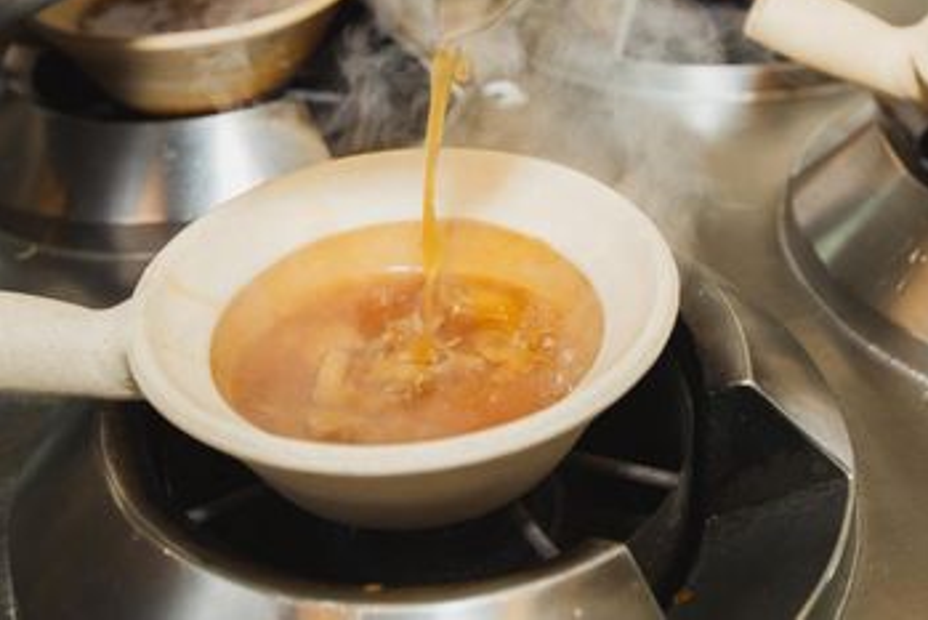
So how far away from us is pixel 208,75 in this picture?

About 858 millimeters

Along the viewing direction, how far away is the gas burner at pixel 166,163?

About 856 millimeters

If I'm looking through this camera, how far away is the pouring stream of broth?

About 695 millimeters

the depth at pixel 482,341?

About 682 millimeters

